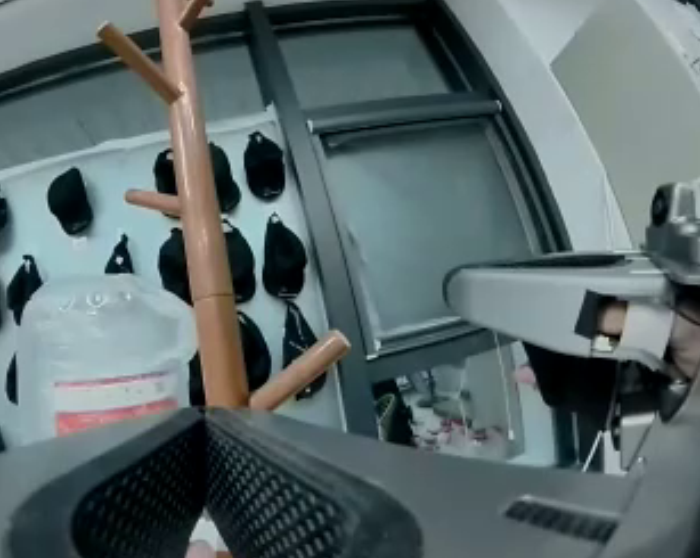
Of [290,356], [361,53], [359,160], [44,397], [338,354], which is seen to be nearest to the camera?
[338,354]

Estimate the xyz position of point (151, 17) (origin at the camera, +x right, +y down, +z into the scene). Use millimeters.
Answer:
(-746, -1131, 1032)

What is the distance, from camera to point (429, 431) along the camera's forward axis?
124.6 centimetres

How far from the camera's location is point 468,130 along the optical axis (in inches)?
54.80

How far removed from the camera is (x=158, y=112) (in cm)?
113.1

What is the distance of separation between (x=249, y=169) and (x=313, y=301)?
49.3 centimetres

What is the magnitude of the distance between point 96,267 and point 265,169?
2.244ft

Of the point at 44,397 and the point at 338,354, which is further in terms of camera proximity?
the point at 44,397

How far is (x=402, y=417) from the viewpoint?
1.170m

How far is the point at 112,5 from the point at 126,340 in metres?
1.424

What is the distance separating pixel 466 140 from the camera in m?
1.380

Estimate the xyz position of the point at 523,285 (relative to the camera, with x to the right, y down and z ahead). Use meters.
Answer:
(0.069, 0.004, 0.143)

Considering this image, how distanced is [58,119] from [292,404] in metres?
1.512

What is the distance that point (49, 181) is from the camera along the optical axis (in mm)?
913

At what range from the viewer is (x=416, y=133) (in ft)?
4.326

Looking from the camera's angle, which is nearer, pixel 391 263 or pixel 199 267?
pixel 199 267

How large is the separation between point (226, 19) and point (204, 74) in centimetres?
28.5

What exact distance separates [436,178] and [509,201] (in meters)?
0.318

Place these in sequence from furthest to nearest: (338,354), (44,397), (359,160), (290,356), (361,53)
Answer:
1. (361,53)
2. (359,160)
3. (290,356)
4. (44,397)
5. (338,354)

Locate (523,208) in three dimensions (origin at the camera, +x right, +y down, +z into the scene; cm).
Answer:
(67.6, -25.1, 136.4)

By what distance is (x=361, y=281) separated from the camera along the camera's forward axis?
1125mm

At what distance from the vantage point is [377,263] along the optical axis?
3.867 ft

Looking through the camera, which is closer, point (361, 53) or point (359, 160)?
point (359, 160)
